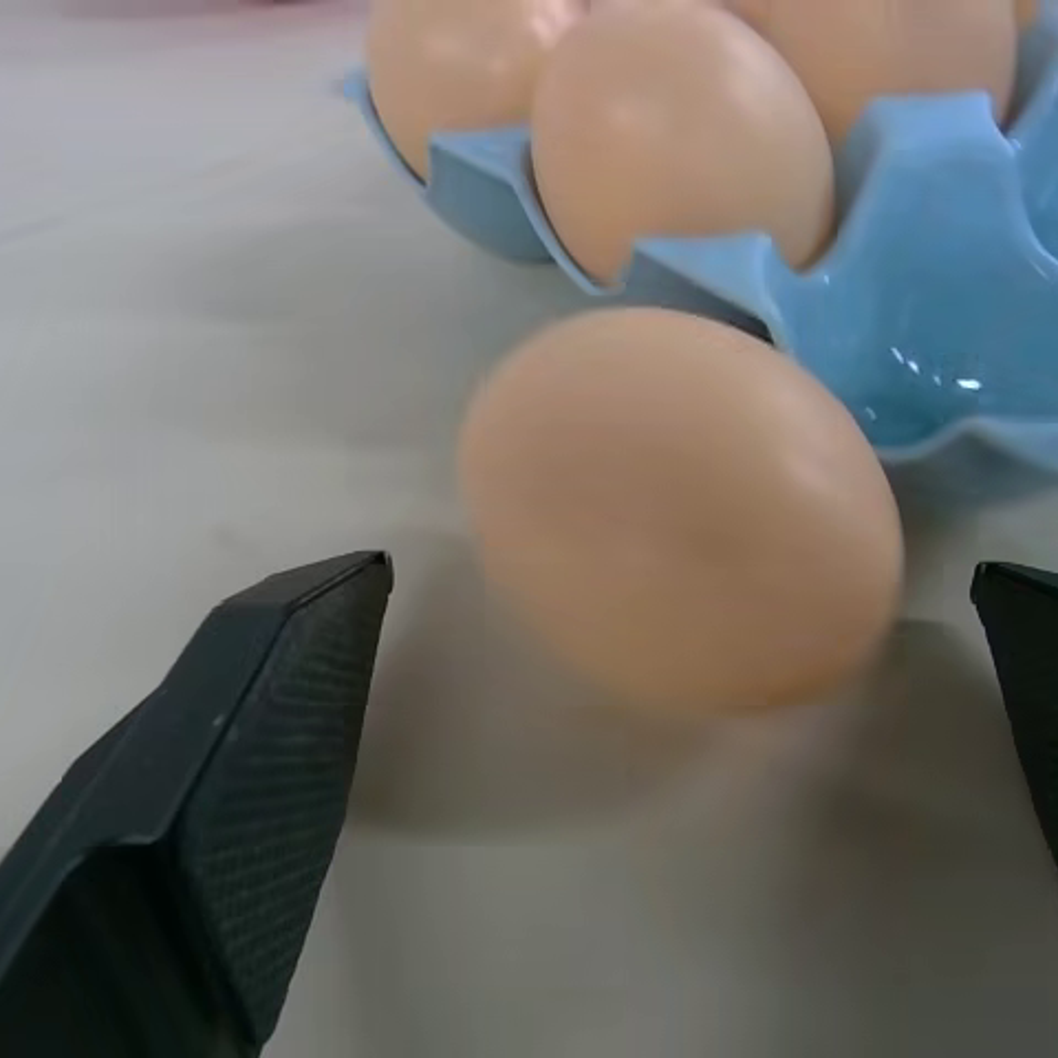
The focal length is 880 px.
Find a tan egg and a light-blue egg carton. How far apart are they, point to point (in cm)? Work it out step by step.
Tan egg: at (677, 126), depth ≈ 11.2 cm
Light-blue egg carton: at (1026, 292), depth ≈ 12.3 cm
Gap across the image ≈ 5.3 cm
Depth gap = 12.3 - 11.2 = 1.1 cm
Total distance = √(gap across the image² + depth gap²) = √(5.3² + 1.1²) = 5.4 cm
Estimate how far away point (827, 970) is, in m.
0.080
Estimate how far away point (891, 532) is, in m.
0.084
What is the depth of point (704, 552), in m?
0.079
